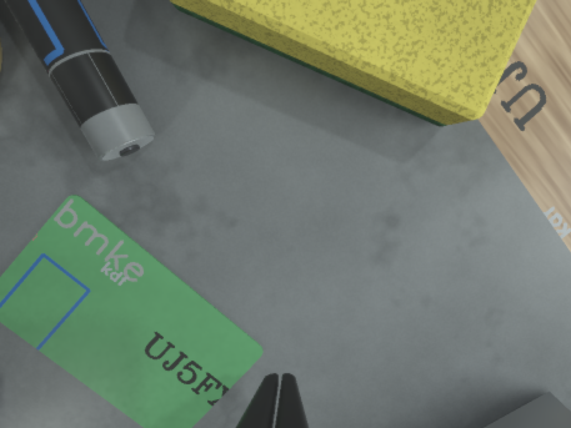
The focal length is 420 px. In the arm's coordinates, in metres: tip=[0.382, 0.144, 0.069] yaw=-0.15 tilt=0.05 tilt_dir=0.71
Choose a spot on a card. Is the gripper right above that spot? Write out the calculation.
Card: pixel (123, 322)
Where the gripper would land: (285, 326)
Error right in the picture ≈ -0.057 m
Error up in the picture ≈ 0.003 m
Picture right, in the arm's axes = (cos(yaw), sin(yaw)) = (cos(-0.15), sin(-0.15)) = (0.989, -0.149)
Picture up, in the arm's axes = (-sin(yaw), cos(yaw)) = (0.149, 0.989)
Move = error right × picture right + error up × picture up = -0.057 × (0.989, -0.149) + 0.003 × (0.149, 0.989) = (-0.056, 0.011) m
Goal = tip + move = (0.382, 0.144) + (-0.056, 0.011) = (0.326, 0.155) m
Distance to move = √((-0.056)² + 0.011²) = 0.057 m
Lined up (within 0.02 m)? 0.057 ≥ 0.02, so no
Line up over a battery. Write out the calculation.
Battery: pixel (84, 75)
Where the gripper would land: (285, 326)
Error right in the picture ≈ -0.053 m
Error up in the picture ≈ 0.084 m
Picture right, in the arm's axes = (cos(yaw), sin(yaw)) = (cos(-0.15), sin(-0.15)) = (0.989, -0.149)
Picture up, in the arm's axes = (-sin(yaw), cos(yaw)) = (0.149, 0.989)
Move = error right × picture right + error up × picture up = -0.053 × (0.989, -0.149) + 0.084 × (0.149, 0.989) = (-0.040, 0.091) m
Goal = tip + move = (0.382, 0.144) + (-0.040, 0.091) = (0.342, 0.235) m
Distance to move = √((-0.040)² + 0.091²) = 0.099 m
Lined up before moving (within 0.02 m)? 0.099 ≥ 0.02, so no
